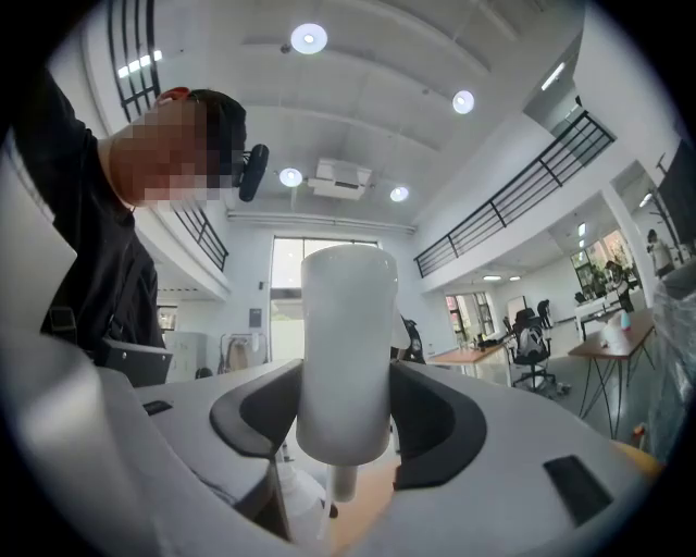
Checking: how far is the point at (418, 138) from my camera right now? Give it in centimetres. 472.3 centimetres.
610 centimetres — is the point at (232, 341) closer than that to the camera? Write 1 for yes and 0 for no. 1
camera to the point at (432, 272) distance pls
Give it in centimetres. 656.1 centimetres.
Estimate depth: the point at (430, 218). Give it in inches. 260.8 inches.
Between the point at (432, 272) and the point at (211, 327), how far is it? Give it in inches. 332.8 inches.
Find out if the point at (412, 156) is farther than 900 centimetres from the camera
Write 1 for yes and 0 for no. 0
